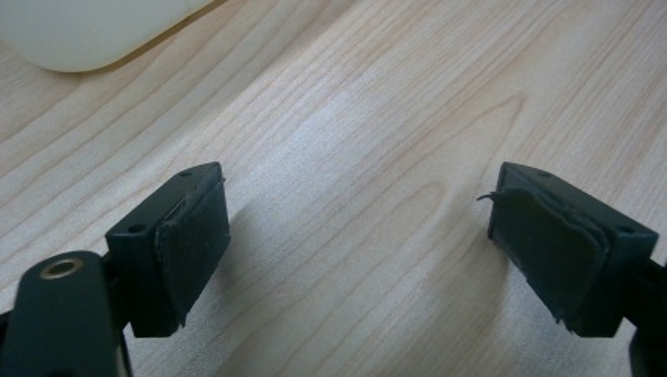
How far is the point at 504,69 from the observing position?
0.422 feet

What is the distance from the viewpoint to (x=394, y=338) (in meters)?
0.090

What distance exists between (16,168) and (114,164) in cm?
3.1

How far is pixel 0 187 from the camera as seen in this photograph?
10.8cm

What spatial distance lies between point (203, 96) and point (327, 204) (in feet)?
0.203

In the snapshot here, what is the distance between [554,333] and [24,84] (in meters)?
0.193

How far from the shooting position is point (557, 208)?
7.1cm

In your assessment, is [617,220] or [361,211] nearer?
[617,220]

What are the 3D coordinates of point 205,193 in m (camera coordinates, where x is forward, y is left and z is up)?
(0.080, 0.030, -0.001)

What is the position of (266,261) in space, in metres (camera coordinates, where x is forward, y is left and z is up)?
(0.098, 0.019, -0.021)

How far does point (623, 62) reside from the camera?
130mm

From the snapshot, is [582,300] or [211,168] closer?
[582,300]

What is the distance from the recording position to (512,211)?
0.279 ft

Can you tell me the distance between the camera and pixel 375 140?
0.115 meters

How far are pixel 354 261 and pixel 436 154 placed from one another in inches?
1.78

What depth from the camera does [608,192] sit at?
0.108 meters

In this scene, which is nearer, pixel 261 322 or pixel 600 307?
pixel 600 307
